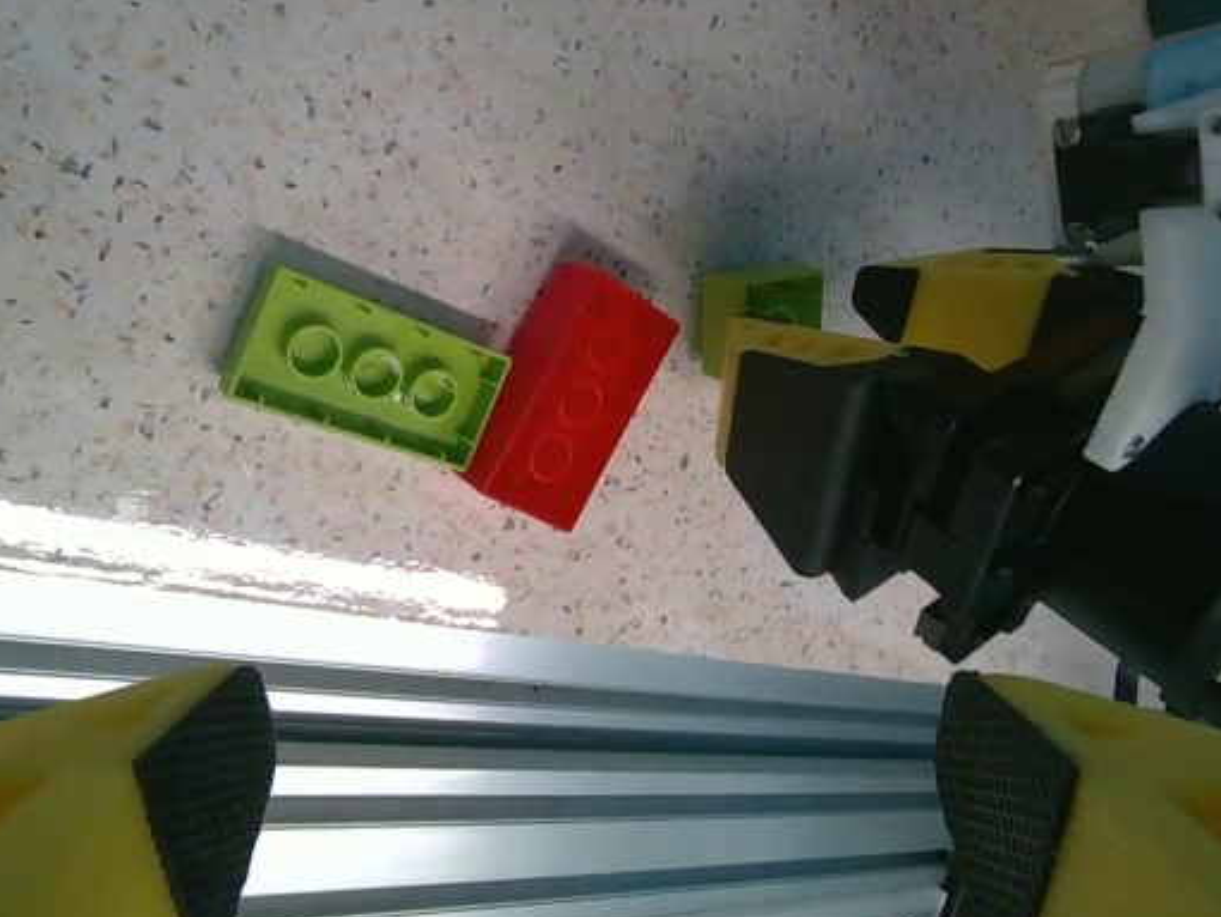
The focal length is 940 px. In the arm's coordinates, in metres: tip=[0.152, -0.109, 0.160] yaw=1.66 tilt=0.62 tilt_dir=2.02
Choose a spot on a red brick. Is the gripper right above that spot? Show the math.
Red brick: pixel (573, 393)
Where the gripper would land: (253, 389)
Error right in the picture: about 0.076 m
Error up in the picture: about -0.011 m
Picture right, in the arm's axes = (cos(yaw), sin(yaw)) = (cos(1.66), sin(1.66)) = (-0.089, 0.996)
Picture up, in the arm's axes = (-sin(yaw), cos(yaw)) = (-0.996, -0.089)
Move = error right * picture right + error up * picture up = 0.076 * (-0.089, 0.996) + (-0.011) * (-0.996, -0.089) = (0.004, 0.077) m
Goal = tip + move = (0.152, -0.109) + (0.004, 0.077) = (0.156, -0.032) m
Distance to move = sqrt(0.004^2 + 0.077^2) = 0.077 m
Lined up (within 0.02 m)? 0.077 >= 0.02, so no
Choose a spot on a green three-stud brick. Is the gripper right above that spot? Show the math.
Green three-stud brick: pixel (365, 365)
Where the gripper would land: (253, 389)
Error right in the picture: about 0.026 m
Error up in the picture: about 0.001 m
Picture right, in the arm's axes = (cos(yaw), sin(yaw)) = (cos(1.66), sin(1.66)) = (-0.089, 0.996)
Picture up, in the arm's axes = (-sin(yaw), cos(yaw)) = (-0.996, -0.089)
Move = error right * picture right + error up * picture up = 0.026 * (-0.089, 0.996) + 0.001 * (-0.996, -0.089) = (-0.003, 0.026) m
Goal = tip + move = (0.152, -0.109) + (-0.003, 0.026) = (0.149, -0.083) m
Distance to move = sqrt((-0.003)^2 + 0.026^2) = 0.026 m
Lined up (within 0.02 m)? 0.026 >= 0.02, so no
